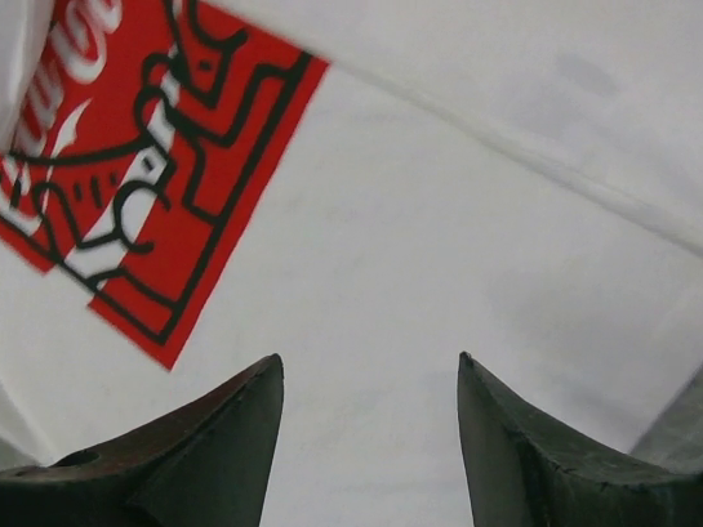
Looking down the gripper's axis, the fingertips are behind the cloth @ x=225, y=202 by 14 cm.
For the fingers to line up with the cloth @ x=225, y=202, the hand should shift 8 cm left.
